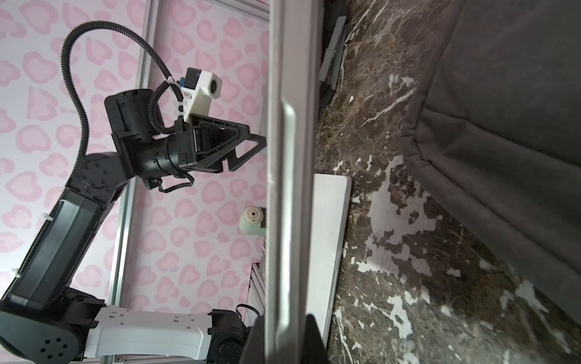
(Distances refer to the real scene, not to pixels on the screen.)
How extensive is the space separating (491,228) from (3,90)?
954 millimetres

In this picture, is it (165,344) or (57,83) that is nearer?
(165,344)

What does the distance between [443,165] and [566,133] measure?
60mm

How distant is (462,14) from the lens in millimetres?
169

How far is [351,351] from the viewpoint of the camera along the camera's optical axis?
12.19 inches

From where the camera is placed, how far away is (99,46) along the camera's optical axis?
0.64 meters

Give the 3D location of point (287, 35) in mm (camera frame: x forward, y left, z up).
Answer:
(52, 1, 28)

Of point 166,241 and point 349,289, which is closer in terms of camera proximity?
point 349,289

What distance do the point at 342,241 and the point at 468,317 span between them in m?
0.17

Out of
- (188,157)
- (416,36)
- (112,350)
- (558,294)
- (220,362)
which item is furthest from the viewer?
(220,362)

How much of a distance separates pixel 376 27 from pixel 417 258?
295 mm

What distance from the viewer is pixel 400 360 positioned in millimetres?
242

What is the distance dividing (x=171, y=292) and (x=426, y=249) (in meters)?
0.76

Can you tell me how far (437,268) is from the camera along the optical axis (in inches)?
8.74

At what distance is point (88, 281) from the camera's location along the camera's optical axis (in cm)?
66.9

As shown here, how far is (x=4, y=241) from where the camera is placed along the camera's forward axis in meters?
0.60

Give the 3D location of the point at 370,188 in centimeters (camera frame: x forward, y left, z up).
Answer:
(32.0, -10.1, -0.8)

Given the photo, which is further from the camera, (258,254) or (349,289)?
(258,254)

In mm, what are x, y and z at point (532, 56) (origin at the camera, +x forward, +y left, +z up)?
(128, -118, 57)

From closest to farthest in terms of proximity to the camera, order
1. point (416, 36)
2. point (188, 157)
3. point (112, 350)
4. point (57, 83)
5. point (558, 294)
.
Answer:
point (558, 294)
point (416, 36)
point (188, 157)
point (112, 350)
point (57, 83)

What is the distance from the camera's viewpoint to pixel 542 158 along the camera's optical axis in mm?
121

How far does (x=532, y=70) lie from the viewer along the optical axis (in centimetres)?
12.7

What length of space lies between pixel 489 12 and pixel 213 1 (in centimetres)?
75.7
